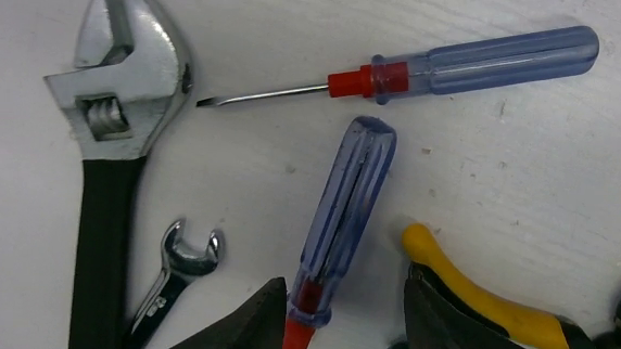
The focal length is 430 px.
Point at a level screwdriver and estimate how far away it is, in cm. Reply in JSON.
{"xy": [473, 63], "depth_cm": 13.3}
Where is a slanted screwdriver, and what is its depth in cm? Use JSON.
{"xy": [341, 207], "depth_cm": 15.0}
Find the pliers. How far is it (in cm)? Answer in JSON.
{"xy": [490, 310], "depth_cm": 15.9}
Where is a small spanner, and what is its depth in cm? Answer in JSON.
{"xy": [169, 278], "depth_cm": 17.7}
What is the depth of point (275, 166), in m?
0.159
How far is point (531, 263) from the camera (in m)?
0.165
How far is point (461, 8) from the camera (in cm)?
13.6
